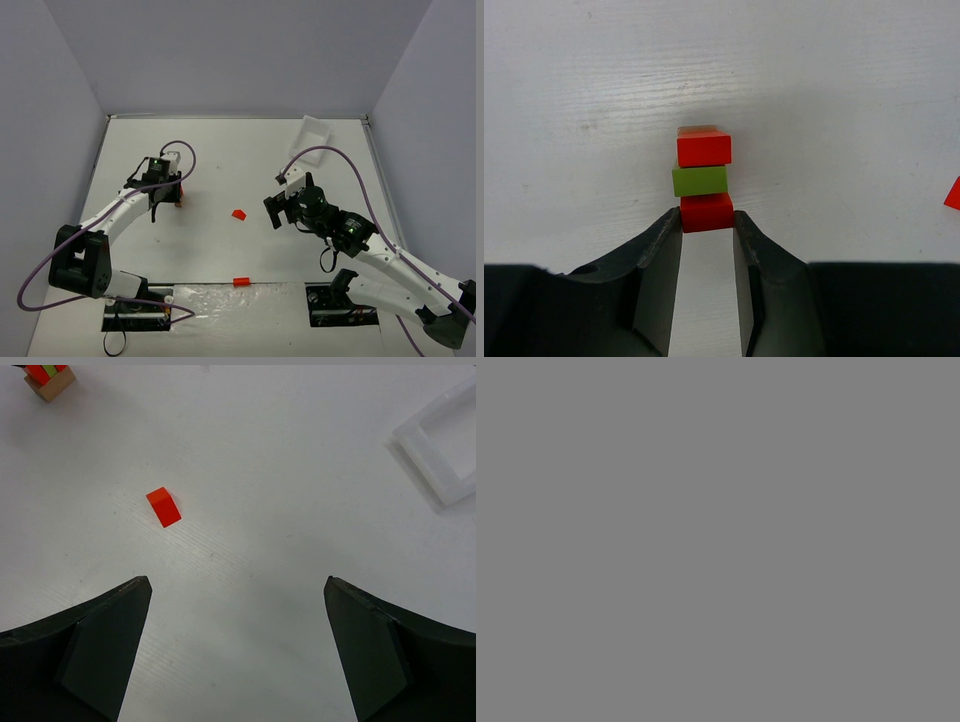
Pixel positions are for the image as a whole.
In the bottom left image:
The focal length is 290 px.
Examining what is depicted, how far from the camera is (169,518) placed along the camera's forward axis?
1.158 feet

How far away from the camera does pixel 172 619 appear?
13.18 inches

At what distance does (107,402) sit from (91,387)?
3.1cm

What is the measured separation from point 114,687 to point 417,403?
0.52 meters

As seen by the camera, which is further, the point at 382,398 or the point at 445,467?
the point at 382,398

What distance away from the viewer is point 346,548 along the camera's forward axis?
373mm

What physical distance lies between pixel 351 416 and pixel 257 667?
0.36m

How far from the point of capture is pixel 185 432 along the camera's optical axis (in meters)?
0.39

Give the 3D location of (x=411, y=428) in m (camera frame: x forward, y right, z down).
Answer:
(0.372, 0.226, -0.145)

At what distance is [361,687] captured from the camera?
103 mm

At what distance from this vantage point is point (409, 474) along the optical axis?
1.325ft

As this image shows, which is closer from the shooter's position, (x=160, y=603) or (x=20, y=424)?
(x=160, y=603)

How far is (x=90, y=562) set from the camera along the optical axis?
0.34m

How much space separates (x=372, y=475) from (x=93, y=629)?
401 mm

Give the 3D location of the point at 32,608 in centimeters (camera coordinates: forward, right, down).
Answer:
(32.3, -22.6, 7.4)

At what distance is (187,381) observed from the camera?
401 millimetres
